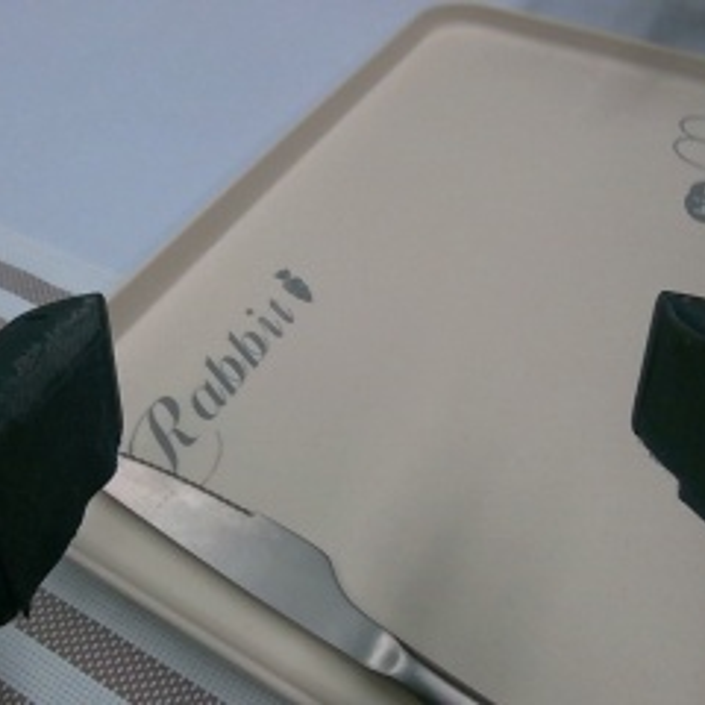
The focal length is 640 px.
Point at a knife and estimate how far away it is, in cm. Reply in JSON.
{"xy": [262, 556], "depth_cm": 18.0}
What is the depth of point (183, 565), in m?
0.178
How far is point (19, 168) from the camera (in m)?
0.298
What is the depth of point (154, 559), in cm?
17.9
